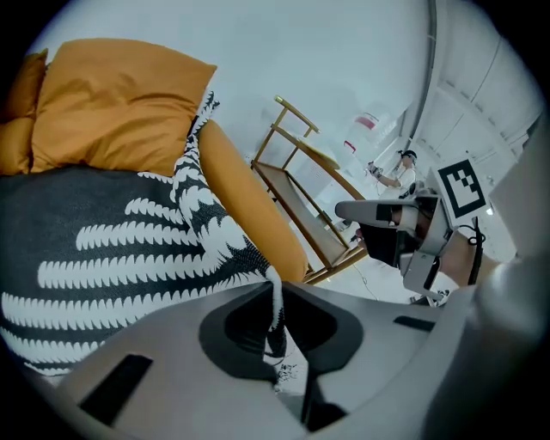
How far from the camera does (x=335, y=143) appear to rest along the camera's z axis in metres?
0.835

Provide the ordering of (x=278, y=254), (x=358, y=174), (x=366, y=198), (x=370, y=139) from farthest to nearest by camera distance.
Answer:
(x=358, y=174) → (x=370, y=139) → (x=366, y=198) → (x=278, y=254)

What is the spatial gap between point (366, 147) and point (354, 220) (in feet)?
3.183

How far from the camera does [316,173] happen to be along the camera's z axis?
0.924 metres

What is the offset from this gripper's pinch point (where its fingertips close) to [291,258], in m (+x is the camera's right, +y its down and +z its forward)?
(0.017, 0.003, 0.075)

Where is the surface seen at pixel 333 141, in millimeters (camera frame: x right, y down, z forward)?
(446, -590, 844)

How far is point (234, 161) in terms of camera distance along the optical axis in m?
0.286

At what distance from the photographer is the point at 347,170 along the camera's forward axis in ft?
2.652

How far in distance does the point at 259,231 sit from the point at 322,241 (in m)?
0.375

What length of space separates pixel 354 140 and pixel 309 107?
40.5 cm

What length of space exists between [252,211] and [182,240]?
6.28 inches

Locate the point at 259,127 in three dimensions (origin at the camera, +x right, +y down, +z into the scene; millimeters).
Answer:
(-83, -491, 607)

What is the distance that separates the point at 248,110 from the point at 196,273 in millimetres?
688

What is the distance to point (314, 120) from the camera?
71.3 cm

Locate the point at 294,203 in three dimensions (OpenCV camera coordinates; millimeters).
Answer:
(97, -80, 633)

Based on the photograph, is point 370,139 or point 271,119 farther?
point 370,139

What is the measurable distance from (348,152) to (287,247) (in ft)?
2.994

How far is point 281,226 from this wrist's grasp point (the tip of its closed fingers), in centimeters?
11.2

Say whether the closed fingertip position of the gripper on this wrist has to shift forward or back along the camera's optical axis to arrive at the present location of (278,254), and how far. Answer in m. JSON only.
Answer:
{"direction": "forward", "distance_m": 0.073}

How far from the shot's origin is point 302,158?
0.951 meters

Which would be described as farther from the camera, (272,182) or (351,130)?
(351,130)

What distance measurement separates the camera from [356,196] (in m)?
0.333

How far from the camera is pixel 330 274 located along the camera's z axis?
0.401 metres

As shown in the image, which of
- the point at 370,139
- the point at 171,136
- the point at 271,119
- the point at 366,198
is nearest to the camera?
the point at 171,136

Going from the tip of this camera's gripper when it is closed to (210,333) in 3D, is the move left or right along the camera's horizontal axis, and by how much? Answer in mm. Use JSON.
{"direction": "left", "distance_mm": 35}

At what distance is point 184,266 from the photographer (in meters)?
0.209

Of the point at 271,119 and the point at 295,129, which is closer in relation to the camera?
the point at 271,119
